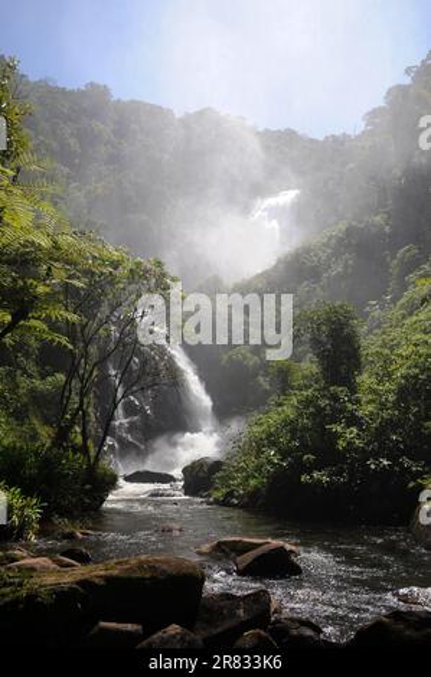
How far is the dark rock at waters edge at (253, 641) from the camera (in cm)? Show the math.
Endpoints: (234, 644), (277, 646)
True span ≈ 39.3 cm
Span in pixels = √((277 - 234)² + (646 - 644)²) = 43 px
Focal length ≈ 540 px
Distance = focal length × true span / span in pixels = 540 × 39.3 / 43 = 493.5 cm
